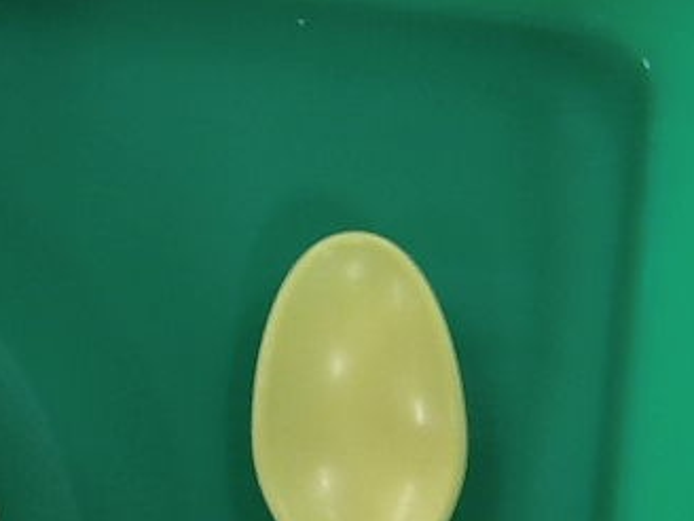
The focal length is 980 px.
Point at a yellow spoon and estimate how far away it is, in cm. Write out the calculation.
Position in the image: (360, 407)
Opposite edges: (259, 479), (462, 479)
Span in pixels = 462 − 259 = 203 px
Actual span ≈ 3.2 cm
Distance from the camera = focal length × actual span ÷ span in pixels = 980 × 3.2 ÷ 203 = 15.4 cm
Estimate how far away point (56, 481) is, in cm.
16.4
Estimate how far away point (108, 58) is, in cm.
17.3
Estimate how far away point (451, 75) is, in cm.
17.1
